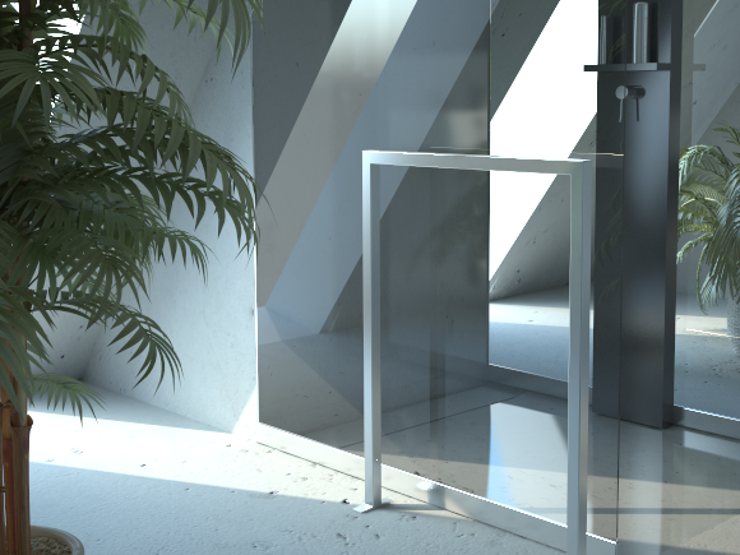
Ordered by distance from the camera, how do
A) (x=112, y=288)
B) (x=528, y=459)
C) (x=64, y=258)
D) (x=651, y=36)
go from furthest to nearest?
(x=112, y=288)
(x=651, y=36)
(x=528, y=459)
(x=64, y=258)

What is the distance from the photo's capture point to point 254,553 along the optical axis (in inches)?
98.4

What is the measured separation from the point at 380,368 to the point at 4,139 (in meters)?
1.42

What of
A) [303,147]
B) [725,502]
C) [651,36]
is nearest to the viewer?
[725,502]

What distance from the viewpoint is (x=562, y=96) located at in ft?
7.72

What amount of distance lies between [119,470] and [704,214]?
1792mm

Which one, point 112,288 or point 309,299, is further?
point 112,288

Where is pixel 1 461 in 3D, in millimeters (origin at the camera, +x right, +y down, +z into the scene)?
(-582, 289, 1802)

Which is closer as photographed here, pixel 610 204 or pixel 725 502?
pixel 610 204

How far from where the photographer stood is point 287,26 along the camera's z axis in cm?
298

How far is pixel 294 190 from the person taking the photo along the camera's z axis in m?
3.03

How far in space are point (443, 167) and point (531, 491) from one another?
0.75 meters

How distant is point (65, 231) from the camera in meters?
1.55

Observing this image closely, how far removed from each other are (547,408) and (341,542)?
549 millimetres

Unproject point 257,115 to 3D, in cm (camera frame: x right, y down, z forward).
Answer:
(-31, -45, 311)

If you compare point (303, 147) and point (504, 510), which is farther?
point (303, 147)

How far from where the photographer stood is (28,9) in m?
1.69

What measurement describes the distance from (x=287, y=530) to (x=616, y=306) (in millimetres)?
919

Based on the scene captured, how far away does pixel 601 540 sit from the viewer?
7.92 ft

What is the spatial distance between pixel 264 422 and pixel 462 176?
3.47ft

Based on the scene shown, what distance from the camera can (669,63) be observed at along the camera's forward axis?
321 cm

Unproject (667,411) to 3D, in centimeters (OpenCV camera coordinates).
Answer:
(89, 40, 340)

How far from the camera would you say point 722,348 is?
3.28 meters
